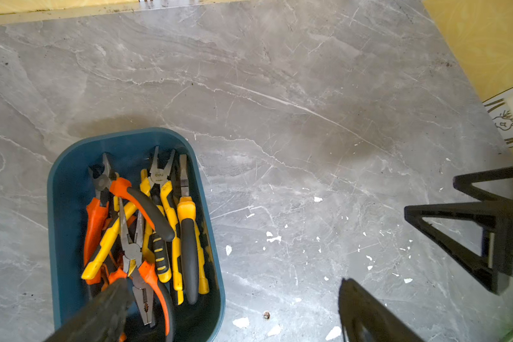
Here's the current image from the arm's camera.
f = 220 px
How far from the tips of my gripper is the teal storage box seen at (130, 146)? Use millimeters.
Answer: roughly 247 millimetres
